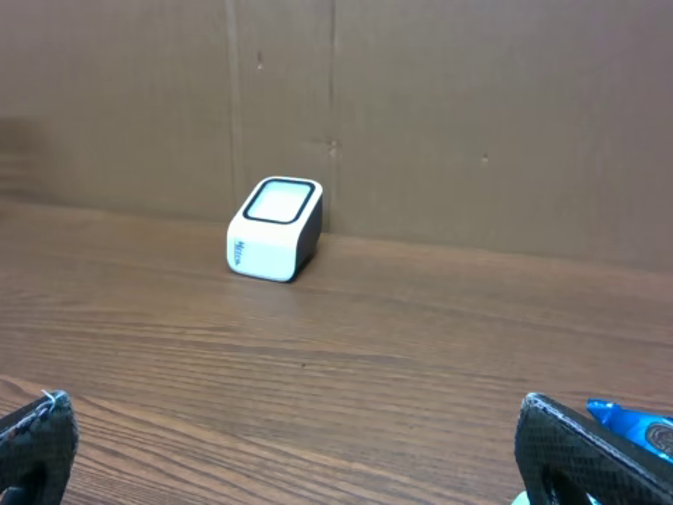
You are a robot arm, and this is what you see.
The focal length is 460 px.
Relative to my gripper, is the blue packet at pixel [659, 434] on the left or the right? Should be right.
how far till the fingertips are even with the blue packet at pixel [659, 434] Approximately 129 mm.
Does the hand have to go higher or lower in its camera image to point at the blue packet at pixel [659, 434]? Camera frame says down.
